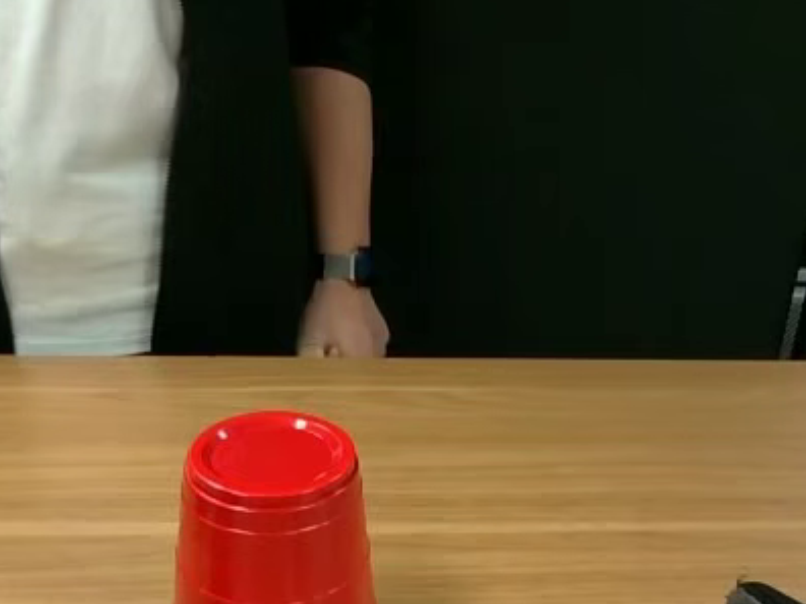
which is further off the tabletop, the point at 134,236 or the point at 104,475 the point at 134,236
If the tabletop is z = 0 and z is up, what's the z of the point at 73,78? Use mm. 211 millimetres
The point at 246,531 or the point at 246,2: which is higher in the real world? the point at 246,2
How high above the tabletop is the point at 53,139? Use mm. 166 millimetres
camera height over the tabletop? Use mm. 265 millimetres
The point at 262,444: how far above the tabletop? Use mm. 114 millimetres
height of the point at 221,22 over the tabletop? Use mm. 252 millimetres
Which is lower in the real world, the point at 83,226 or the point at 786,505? the point at 786,505
